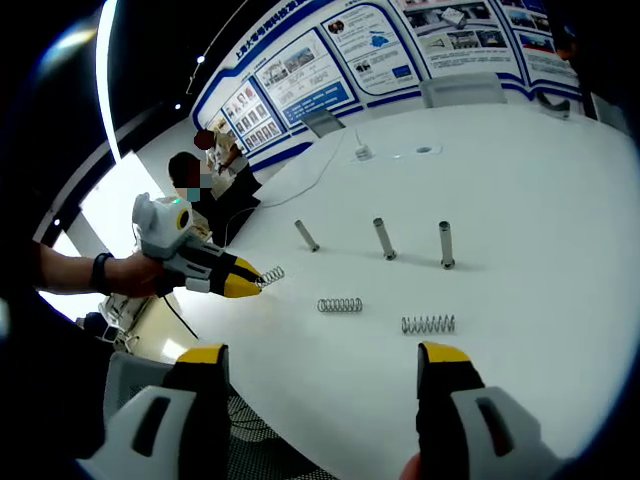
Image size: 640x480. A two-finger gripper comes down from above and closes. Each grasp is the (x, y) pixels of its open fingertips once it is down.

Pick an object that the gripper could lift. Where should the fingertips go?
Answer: [[395, 325], [461, 321]]

